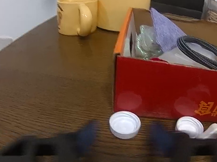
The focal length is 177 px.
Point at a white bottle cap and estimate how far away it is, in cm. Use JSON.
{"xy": [125, 127], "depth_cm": 16.6}
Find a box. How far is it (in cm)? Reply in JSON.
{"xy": [197, 97], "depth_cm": 16.4}
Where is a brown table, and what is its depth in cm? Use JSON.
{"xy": [32, 88], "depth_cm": 21.5}
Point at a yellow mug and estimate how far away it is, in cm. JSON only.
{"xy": [75, 18], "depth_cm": 34.7}
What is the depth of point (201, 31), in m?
0.345
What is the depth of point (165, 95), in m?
0.165
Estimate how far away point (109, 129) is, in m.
0.173
